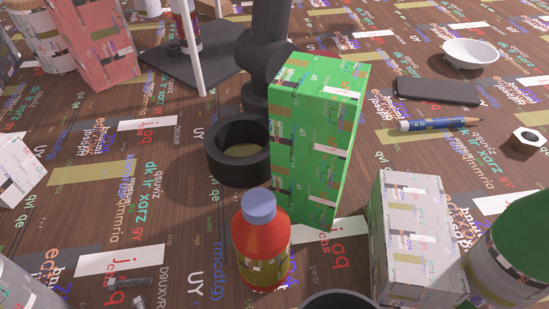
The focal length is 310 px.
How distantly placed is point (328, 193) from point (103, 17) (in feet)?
1.63

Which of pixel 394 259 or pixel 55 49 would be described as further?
pixel 55 49

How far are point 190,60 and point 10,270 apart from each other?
0.52 m

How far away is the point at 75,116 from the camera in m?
0.55

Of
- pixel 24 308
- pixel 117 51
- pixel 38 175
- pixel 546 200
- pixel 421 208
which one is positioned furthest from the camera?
pixel 117 51

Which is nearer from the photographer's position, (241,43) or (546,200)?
(546,200)

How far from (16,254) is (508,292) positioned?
1.667ft

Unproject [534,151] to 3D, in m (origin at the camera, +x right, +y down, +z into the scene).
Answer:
(0.382, -0.005, 0.459)

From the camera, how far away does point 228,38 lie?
73.0 cm

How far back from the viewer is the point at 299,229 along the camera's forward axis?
0.39 meters

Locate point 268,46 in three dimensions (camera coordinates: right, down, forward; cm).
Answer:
(-0.9, -15.8, 45.6)

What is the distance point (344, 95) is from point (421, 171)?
26.1 cm

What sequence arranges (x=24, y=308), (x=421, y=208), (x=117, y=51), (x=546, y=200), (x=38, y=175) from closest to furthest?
(x=546, y=200)
(x=24, y=308)
(x=421, y=208)
(x=38, y=175)
(x=117, y=51)

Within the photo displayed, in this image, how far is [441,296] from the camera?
0.28 meters

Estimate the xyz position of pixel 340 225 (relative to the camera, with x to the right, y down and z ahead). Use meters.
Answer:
(0.082, 0.089, 0.391)

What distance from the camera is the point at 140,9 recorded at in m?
0.81

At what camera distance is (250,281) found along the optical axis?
32.4 cm

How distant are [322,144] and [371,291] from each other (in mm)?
172

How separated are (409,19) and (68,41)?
2.516 ft

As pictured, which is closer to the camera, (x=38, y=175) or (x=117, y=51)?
(x=38, y=175)

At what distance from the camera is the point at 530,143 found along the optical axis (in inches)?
18.02

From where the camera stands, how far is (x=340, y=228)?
0.39 meters

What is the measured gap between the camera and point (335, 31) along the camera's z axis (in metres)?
0.77
